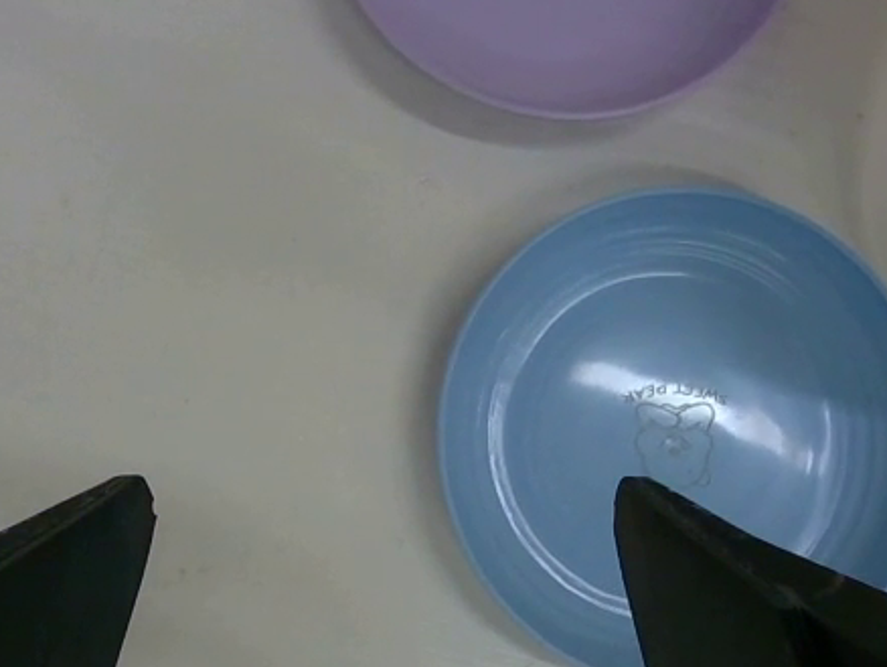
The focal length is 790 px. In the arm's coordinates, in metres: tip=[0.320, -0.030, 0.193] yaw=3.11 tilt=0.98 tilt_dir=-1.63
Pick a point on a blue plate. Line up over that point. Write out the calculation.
Blue plate: at (683, 418)
Where the gripper would land: (397, 486)
Gap right in the image ≈ 0.120 m
Gap up in the image ≈ 0.027 m
Image right, in the arm's axes = (cos(yaw), sin(yaw)) = (cos(3.11), sin(3.11)) = (-1.000, 0.032)
Image up, in the arm's axes = (-sin(yaw), cos(yaw)) = (-0.032, -1.000)
Move = gap right · image right + gap up · image up = 0.120 · (-1.000, 0.032) + 0.027 · (-0.032, -1.000) = (-0.121, -0.023) m
Goal = tip + move = (0.320, -0.030) + (-0.121, -0.023) = (0.199, -0.053) m
Length of the move = √((-0.121)² + (-0.023)²) = 0.123 m
Already lined up (within 0.02 m)? 0.123 ≥ 0.02, so no
